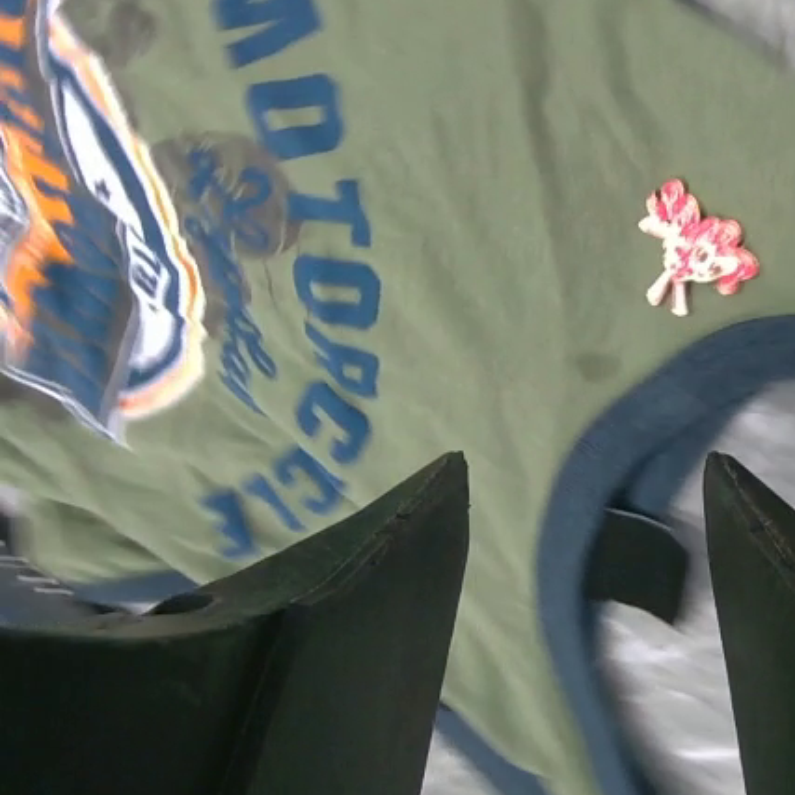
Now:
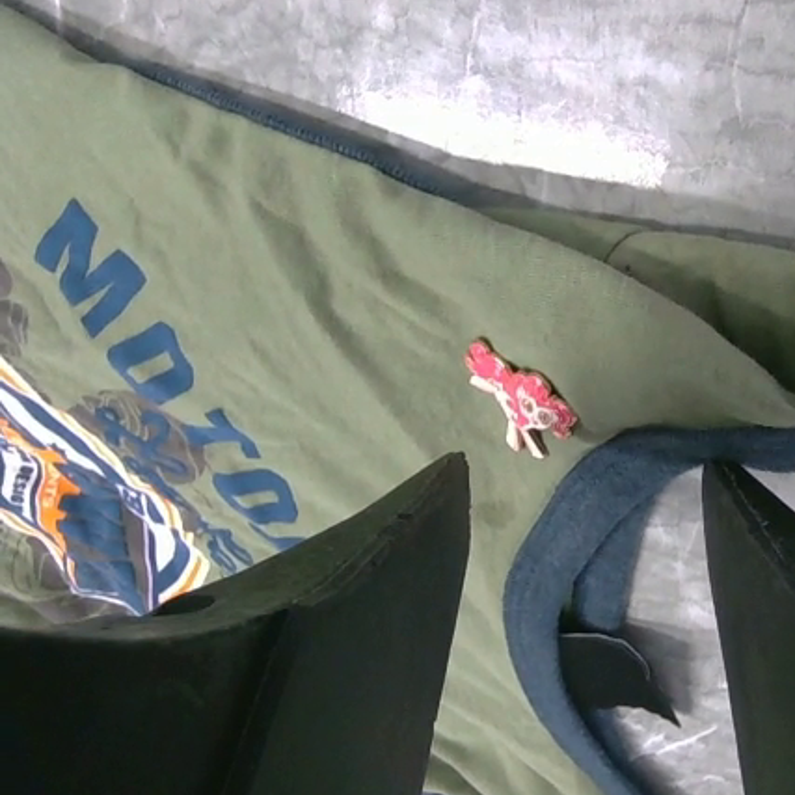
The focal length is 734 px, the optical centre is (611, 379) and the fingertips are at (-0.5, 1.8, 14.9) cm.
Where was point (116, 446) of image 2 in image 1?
[192, 199]
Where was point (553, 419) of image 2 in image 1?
[726, 272]
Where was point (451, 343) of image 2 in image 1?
[643, 176]
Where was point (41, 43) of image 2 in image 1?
out of view
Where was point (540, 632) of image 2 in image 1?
[587, 501]
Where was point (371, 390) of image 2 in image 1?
[540, 200]
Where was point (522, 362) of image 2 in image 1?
[718, 209]
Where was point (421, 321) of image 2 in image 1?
[629, 143]
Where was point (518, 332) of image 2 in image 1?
[729, 180]
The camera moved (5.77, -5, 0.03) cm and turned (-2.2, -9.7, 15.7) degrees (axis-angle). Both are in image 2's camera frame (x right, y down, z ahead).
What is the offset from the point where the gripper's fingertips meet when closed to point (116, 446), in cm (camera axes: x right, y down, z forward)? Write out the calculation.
Same point in image 1: (192, 199)
Lens distortion: small
Without the rotation = (192, 199) rotated by (2.2, 9.7, -15.7) degrees = (307, 281)
Parallax in x = 307 − 116 = 191 px
Pixels from centre = 307 − 611 = -304 px
Depth = (focal length × move right − pixels from centre × move ahead) / parallax = (734 × 5.77 − (-304) × 0.03) / 191 = (4235.18 − (-9.12)) / 191 = 4244.3 / 191 = 22.2 cm
Right of the camera ≈ -15.1 cm
Down from the camera ≈ 2.1 cm
From the fingertips = (right, down, depth) − fingertips = (-15.1, 2.1, 22.2) − (-0.5, 1.8, 14.9) = (-14.6, 0.3, 7.3) cm
Is that point where the fingertips would close? no
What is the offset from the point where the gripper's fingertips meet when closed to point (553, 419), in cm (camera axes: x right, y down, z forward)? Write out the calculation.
Same point in image 1: (726, 272)
Lens distortion: small
Without the rotation = (726, 272) rotated by (2.2, 9.7, -15.7) degrees = (818, 193)
Parallax in x = 818 − 553 = 265 px
Pixels from centre = 818 − 611 = 207 px
Depth = (focal length × move right − pixels from centre × move ahead) / parallax = (734 × 5.77 − 207 × 0.03) / 265 = (4235.18 − 6.21) / 265 = 4228.97 / 265 = 16.0 cm
Right of the camera = (x − centre x) × depth / focal length = (553 − 611) × 16.0 / 734 = -1.3 cm
Down from the camera = (y − centre y) × depth / focal length = (419 − 379) × 16.0 / 734 = 0.9 cm
From the fingertips = (right, down, depth) − fingertips = (-1.3, 0.9, 16.0) − (-0.5, 1.8, 14.9) = (-0.8, -0.9, 1.1) cm
Is that point where the fingertips would close? maybe
